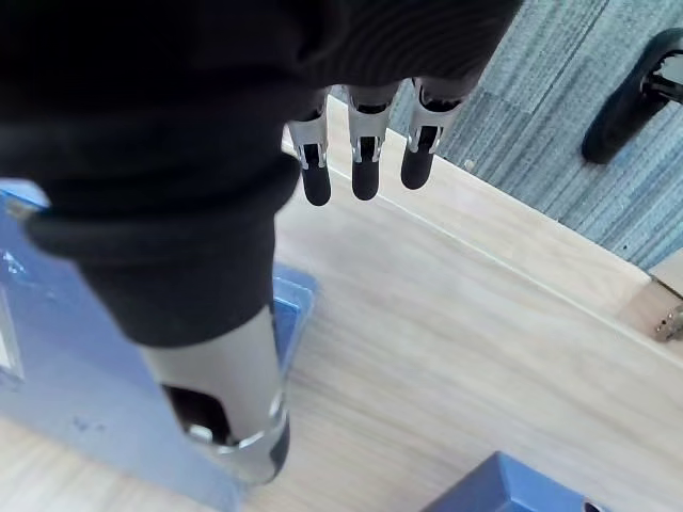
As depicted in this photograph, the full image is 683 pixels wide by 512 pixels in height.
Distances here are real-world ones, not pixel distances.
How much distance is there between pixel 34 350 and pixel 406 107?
563 millimetres

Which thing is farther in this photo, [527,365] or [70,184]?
[527,365]

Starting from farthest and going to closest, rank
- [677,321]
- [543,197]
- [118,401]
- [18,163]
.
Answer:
1. [543,197]
2. [677,321]
3. [118,401]
4. [18,163]

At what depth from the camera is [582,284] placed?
1.747 feet

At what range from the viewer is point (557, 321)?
6.53 inches

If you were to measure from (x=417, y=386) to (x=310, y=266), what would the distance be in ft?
0.329

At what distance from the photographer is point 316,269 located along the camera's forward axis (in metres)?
0.179

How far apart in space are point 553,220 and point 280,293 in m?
0.548

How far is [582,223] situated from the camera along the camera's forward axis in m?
0.559

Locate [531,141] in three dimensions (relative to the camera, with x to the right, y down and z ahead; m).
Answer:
(0.323, -0.208, 0.523)

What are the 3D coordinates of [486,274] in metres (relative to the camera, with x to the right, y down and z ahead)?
(0.077, 0.003, 0.163)

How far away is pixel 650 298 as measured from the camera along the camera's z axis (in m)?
0.493

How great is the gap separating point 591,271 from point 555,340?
466 millimetres

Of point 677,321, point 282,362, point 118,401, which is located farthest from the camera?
point 677,321

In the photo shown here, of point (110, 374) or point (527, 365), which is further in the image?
point (110, 374)

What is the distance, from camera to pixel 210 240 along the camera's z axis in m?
0.047

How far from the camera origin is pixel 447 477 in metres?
0.225

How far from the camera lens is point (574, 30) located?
45.5 cm

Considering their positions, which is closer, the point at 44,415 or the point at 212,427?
the point at 212,427

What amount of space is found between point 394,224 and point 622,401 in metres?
0.163

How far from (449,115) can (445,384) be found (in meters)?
0.155

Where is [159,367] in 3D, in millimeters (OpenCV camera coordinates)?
(-32, 18, 59)

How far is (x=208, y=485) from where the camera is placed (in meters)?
0.279
